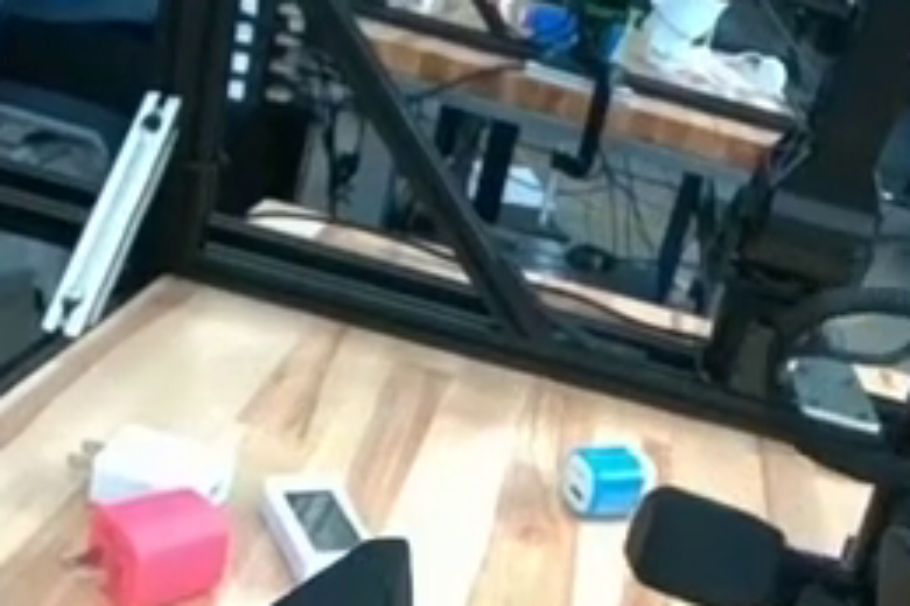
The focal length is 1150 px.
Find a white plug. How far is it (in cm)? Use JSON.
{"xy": [145, 464], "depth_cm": 46.0}
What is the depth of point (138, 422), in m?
0.530
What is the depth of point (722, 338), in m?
0.697
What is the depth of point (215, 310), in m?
0.662
